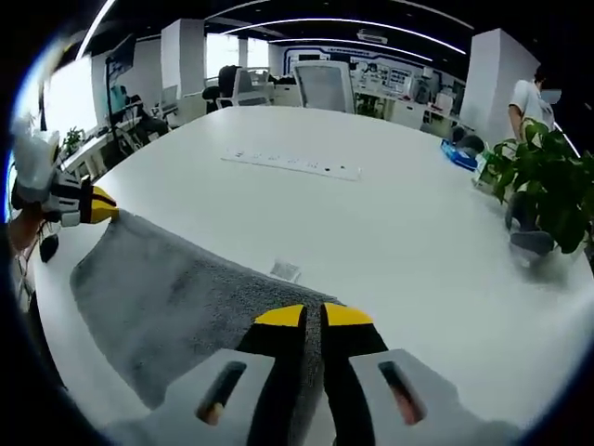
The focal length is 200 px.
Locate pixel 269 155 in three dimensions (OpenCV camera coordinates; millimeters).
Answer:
(-79, -132, 399)

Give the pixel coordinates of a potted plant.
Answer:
(548, 186)

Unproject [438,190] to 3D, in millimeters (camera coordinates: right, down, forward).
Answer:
(273, -55, 339)

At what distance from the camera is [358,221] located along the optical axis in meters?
0.258

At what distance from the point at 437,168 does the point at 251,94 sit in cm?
214.4

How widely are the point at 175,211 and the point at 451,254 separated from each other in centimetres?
41.0

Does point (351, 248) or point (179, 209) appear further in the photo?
point (179, 209)

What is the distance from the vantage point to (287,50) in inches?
197.72

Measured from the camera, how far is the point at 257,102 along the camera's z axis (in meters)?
1.974

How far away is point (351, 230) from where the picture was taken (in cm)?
24.4

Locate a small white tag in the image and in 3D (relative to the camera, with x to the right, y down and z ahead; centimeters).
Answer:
[285, 270], at (-2.2, 5.4, 19.5)

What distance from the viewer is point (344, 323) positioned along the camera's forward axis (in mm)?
80

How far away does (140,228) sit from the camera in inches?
8.65

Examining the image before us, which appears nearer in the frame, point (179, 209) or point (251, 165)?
point (179, 209)

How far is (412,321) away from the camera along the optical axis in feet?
0.503

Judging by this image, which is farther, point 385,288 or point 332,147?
point 332,147

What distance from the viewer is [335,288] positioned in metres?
0.183

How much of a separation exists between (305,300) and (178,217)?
21.8 cm

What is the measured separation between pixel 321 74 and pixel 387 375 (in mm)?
1151
